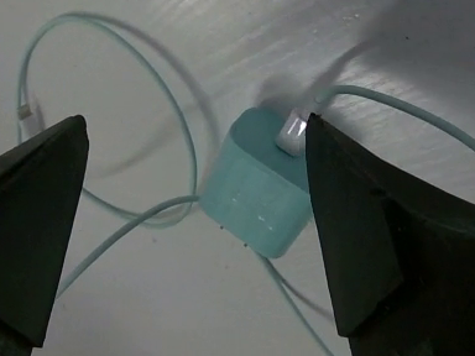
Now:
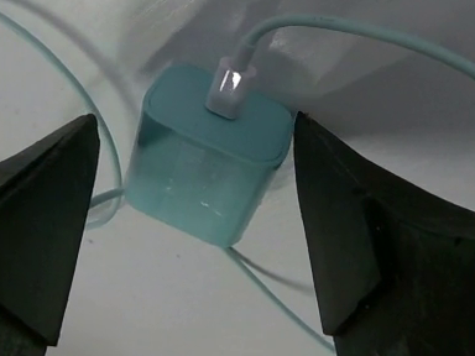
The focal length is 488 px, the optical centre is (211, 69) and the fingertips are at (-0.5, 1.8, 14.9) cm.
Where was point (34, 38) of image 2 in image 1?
[151, 67]
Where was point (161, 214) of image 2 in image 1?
[225, 221]
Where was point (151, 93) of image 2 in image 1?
[235, 125]
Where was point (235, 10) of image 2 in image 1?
[308, 74]
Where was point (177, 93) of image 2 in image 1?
[255, 129]
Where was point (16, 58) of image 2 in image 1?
[133, 80]
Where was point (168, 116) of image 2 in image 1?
[245, 145]
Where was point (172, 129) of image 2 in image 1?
[246, 155]
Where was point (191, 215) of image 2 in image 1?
[248, 226]
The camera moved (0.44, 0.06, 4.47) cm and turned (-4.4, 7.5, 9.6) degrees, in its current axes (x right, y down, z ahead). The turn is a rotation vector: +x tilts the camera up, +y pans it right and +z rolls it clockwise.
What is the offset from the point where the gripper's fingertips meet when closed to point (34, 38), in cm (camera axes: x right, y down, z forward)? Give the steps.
In image 1: (151, 67)
Lens distortion: small
Corrected for the turn = (151, 67) rotated by (4.4, -7.5, -9.6) degrees = (82, 45)
Parallax in x = 82 - 34 = 48 px
Pixels from centre = 82 - 211 = -129 px
Depth = (focal length * move right - pixels from centre * move ahead) / parallax = (488 * 0.44 - (-129) * 4.47) / 48 = (214.72 - (-576.63)) / 48 = 791.35 / 48 = 16.5 cm
Right of the camera = (x - centre x) * depth / focal length = (34 - 211) * 16.5 / 488 = -6.0 cm
Down from the camera = (y - centre y) * depth / focal length = (38 - 69) * 16.5 / 488 = -1.0 cm
Offset = (right, down, depth) - fingertips = (-6.0, -1.0, 16.5) - (-0.5, 1.8, 14.9) = (-5.5, -2.8, 1.6) cm
If I closed now, would that point be between the fingertips? no
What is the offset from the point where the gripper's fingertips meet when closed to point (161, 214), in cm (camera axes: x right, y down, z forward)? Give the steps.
In image 1: (225, 221)
Lens distortion: small
Corrected for the turn = (225, 221) rotated by (4.4, -7.5, -9.6) degrees = (183, 182)
Parallax in y = 182 - 214 = -32 px
Pixels from centre = 182 - 69 = 113 px
Depth = (focal length * move down - pixels from centre * move ahead) / parallax = (488 * 0.06 - 113 * 4.47) / (-32) = (29.28 - 505.11) / (-32) = -475.83 / (-32) = 14.9 cm
Right of the camera = (x - centre x) * depth / focal length = (161 - 211) * 14.9 / 488 = -1.5 cm
Down from the camera = (y - centre y) * depth / focal length = (214 - 69) * 14.9 / 488 = 4.4 cm
Offset = (right, down, depth) - fingertips = (-1.5, 4.4, 14.9) - (-0.5, 1.8, 14.9) = (-1.0, 2.6, 0.0) cm
If I closed now, would that point be between the fingertips? maybe
